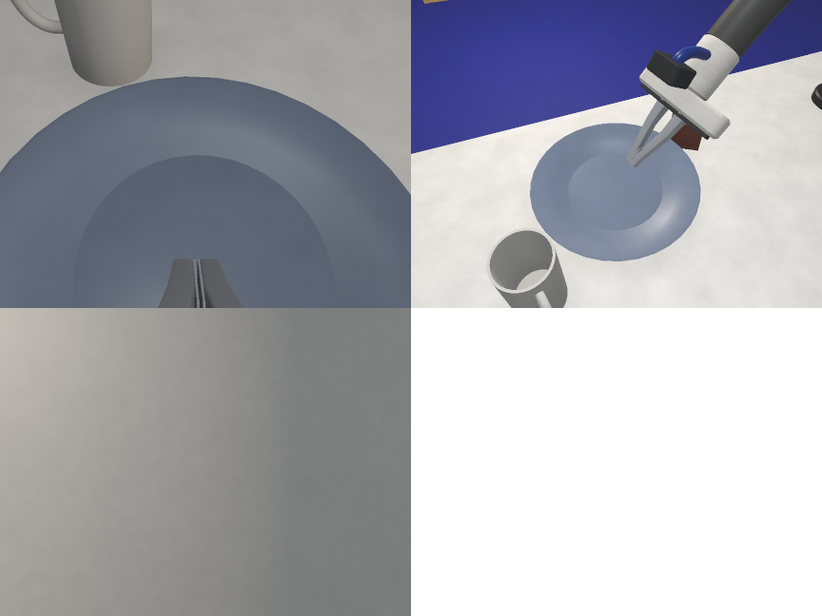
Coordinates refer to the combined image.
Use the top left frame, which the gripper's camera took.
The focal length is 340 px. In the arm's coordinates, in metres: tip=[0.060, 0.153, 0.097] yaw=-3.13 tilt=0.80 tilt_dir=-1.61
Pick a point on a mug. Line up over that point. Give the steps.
Mug: pixel (96, 15)
Where the gripper would land if lowered vertically: (184, 298)
Error right in the image ≈ -0.059 m
Error up in the image ≈ 0.160 m
Image right, in the arm's axes = (cos(yaw), sin(yaw)) = (cos(-3.13), sin(-3.13)) = (-1.000, -0.012)
Image up, in the arm's axes = (-sin(yaw), cos(yaw)) = (0.012, -1.000)
Move = error right × image right + error up × image up = -0.059 × (-1.000, -0.012) + 0.160 × (0.012, -1.000) = (0.061, -0.159) m
New position = tip + move = (0.060, 0.153) + (0.061, -0.159) = (0.121, -0.006) m
Length of the move = √(0.061² + (-0.159)²) = 0.170 m
Lined up before moving (within 0.02 m)? 0.170 ≥ 0.02, so no
